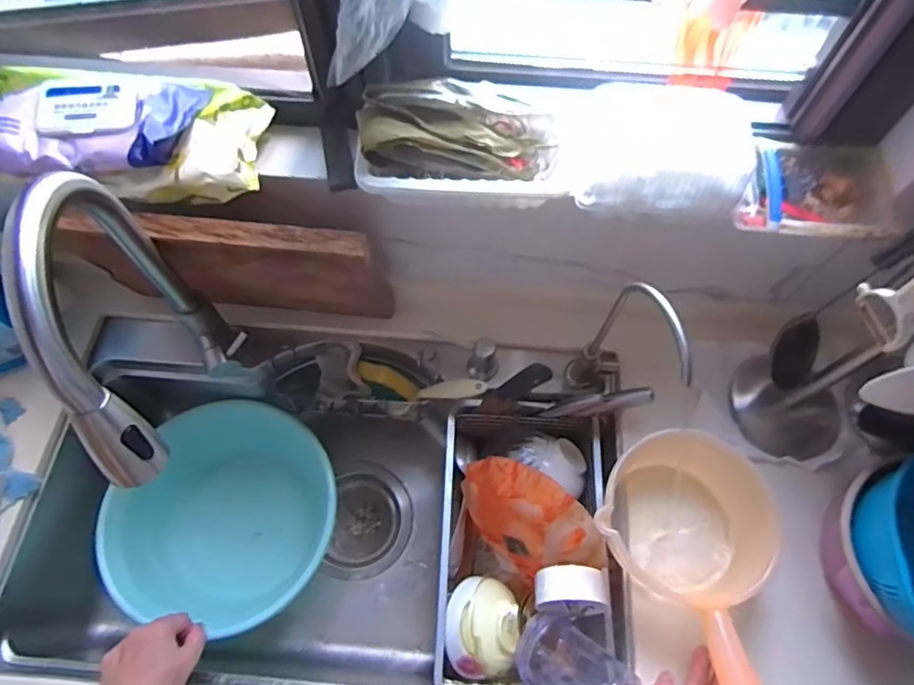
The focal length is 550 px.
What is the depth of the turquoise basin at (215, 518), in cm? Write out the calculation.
Endpoints: (96, 520), (335, 518)
Actual size ≈ 36.5 cm
Size in pixels = √((335 − 96)² + (520 − 518)²) = 239 px
Distance = focal length × actual size ÷ size in pixels = 550 × 36.5 ÷ 239 = 84.0 cm
